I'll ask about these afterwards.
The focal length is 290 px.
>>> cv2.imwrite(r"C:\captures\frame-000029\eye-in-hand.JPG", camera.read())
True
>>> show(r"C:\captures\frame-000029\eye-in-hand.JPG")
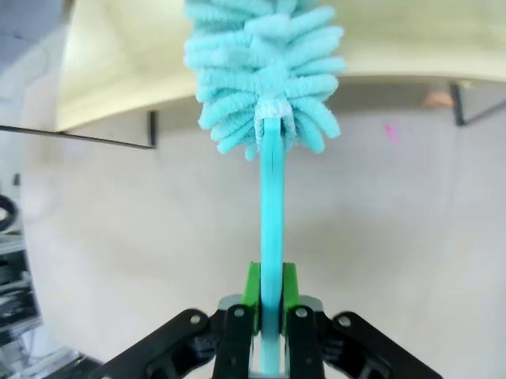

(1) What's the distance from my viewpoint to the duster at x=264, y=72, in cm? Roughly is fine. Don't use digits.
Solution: twelve centimetres
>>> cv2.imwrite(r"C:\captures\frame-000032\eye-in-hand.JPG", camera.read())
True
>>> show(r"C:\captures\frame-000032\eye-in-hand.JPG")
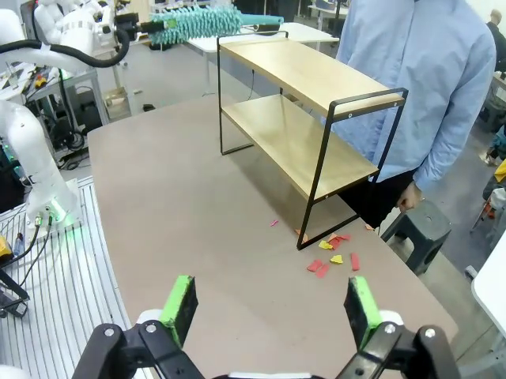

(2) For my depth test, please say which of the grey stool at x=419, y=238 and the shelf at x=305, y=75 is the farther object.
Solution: the grey stool
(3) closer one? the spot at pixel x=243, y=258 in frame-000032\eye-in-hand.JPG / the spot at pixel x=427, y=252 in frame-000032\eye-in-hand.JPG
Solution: the spot at pixel x=243, y=258 in frame-000032\eye-in-hand.JPG
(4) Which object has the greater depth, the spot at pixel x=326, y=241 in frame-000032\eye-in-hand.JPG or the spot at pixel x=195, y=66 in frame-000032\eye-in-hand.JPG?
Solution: the spot at pixel x=195, y=66 in frame-000032\eye-in-hand.JPG
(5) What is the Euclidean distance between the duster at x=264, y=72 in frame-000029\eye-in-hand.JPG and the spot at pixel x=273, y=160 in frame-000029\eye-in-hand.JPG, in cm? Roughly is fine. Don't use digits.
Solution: four centimetres
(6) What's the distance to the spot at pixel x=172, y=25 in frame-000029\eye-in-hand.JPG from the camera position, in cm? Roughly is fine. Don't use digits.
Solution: eighteen centimetres
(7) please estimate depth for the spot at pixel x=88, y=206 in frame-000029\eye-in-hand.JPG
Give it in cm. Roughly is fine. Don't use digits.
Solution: forty-two centimetres
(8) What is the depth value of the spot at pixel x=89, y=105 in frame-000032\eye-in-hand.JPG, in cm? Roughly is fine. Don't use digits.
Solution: two hundred forty-two centimetres
